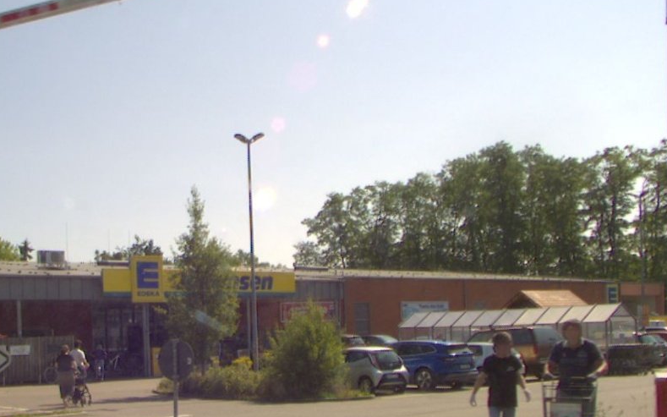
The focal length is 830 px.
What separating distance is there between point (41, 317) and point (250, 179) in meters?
18.3

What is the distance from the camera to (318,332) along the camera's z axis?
25235 mm

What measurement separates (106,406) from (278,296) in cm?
2215

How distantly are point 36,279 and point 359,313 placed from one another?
89.4ft

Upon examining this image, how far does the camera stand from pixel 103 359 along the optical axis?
3457 cm

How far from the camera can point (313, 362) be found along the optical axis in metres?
24.7

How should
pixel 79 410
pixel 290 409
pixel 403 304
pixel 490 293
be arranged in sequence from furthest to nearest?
pixel 490 293, pixel 403 304, pixel 290 409, pixel 79 410

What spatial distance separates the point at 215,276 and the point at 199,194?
2874 mm

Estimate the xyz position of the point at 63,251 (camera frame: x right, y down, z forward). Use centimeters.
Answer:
(-1406, 199, 4221)

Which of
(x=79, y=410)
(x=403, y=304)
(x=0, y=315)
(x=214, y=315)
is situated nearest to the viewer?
(x=79, y=410)

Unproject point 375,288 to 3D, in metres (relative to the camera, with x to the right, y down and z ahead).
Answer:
(2.79, 5.26, 58.37)

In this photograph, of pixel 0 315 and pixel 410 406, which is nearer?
pixel 410 406

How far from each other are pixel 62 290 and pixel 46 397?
32.6ft

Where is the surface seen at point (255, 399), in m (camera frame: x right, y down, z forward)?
(-2.29, 5.50, 24.83)

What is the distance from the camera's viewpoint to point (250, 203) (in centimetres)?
2743

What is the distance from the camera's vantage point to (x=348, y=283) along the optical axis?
56.6m

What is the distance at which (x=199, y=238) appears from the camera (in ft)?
94.7

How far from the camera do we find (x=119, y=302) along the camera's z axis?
1658 inches

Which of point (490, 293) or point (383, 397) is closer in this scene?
point (383, 397)

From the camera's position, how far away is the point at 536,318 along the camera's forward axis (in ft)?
121

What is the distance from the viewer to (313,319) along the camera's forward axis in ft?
82.9

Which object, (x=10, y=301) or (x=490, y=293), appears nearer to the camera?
(x=10, y=301)

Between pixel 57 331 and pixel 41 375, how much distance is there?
7.21 metres
